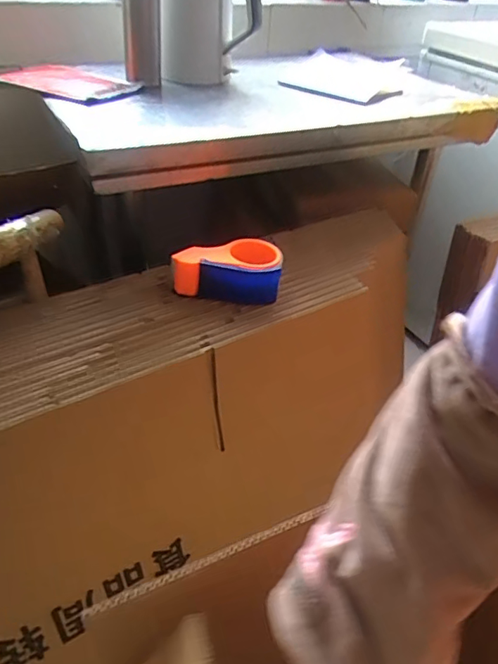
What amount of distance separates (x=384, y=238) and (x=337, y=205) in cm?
17.4

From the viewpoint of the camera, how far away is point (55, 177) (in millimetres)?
659

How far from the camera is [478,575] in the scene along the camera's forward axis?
289 millimetres

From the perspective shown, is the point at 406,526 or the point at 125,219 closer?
the point at 406,526

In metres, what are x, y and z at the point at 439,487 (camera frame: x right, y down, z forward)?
(0.101, 0.083, 0.272)

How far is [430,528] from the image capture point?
0.906ft

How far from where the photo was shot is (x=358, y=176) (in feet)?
3.537

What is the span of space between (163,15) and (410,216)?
2.515 feet

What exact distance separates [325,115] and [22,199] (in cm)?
85.4

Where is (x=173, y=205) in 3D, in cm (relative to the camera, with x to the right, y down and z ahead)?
(-12.2, -20.5, 82.4)

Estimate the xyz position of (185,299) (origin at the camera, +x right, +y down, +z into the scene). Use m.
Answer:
(-0.092, -0.047, 0.739)

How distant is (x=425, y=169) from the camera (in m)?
1.151

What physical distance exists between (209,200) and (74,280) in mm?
264

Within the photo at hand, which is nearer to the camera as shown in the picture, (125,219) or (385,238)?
(125,219)

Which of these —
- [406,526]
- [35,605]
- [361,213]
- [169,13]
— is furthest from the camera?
[169,13]

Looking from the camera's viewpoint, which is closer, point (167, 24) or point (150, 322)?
point (150, 322)

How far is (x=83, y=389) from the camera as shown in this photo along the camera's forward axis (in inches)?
23.12

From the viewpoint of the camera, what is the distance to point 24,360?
60.5 centimetres

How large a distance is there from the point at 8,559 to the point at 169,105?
82.5 cm

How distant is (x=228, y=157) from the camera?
78.2cm

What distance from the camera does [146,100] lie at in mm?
943

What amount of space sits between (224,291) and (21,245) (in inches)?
10.98

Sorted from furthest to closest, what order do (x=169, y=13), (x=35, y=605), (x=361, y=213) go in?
(x=169, y=13), (x=361, y=213), (x=35, y=605)
